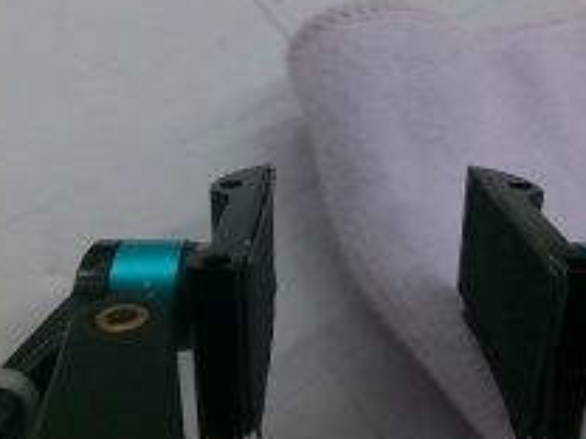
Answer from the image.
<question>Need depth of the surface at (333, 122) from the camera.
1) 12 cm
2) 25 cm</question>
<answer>1</answer>
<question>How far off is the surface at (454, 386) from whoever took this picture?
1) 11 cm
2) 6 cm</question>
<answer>1</answer>
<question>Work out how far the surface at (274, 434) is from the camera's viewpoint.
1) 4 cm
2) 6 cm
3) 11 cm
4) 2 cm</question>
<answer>3</answer>
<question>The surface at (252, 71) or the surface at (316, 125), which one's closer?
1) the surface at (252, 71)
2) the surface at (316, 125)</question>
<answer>2</answer>
